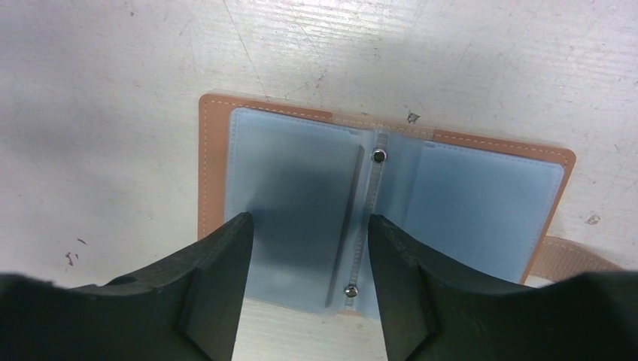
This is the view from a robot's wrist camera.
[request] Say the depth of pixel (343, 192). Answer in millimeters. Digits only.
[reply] 146
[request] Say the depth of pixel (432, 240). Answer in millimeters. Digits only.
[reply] 146
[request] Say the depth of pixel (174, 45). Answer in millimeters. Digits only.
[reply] 140
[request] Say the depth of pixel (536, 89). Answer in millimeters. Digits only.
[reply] 130
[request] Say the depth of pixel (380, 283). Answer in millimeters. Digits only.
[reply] 121
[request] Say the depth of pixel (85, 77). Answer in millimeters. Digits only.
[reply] 149
